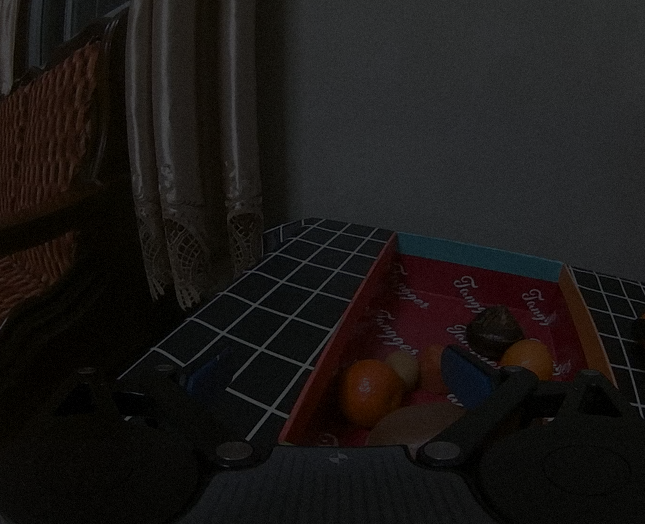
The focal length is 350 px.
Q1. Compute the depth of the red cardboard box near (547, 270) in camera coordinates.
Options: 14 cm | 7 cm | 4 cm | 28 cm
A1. 28 cm

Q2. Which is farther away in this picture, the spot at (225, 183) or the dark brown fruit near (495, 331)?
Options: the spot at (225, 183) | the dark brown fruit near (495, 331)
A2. the spot at (225, 183)

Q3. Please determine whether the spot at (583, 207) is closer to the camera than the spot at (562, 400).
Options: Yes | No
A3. No

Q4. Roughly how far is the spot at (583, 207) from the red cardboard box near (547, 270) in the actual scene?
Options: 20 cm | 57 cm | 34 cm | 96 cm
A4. 20 cm

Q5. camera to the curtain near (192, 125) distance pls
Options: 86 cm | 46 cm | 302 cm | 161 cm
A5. 46 cm

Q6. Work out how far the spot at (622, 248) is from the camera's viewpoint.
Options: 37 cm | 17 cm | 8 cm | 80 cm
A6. 37 cm

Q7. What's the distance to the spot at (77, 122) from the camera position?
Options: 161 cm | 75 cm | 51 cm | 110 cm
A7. 51 cm

